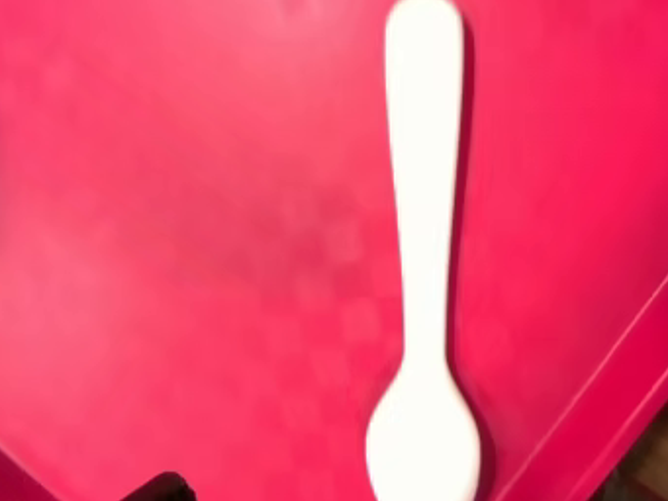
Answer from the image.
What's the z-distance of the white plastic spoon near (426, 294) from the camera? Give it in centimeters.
18.1 centimeters

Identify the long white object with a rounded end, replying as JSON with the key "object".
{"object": "spoon"}

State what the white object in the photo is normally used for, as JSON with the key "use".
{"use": "eating or stirring food"}

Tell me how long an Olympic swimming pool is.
An Olympic swimming pool is 50 metres long.

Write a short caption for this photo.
White spoon on a pink surface

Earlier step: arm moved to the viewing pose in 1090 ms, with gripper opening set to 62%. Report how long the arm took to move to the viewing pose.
The arm took 1090 ms to move to the viewing pose.

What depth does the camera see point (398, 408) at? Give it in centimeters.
18.3 centimeters

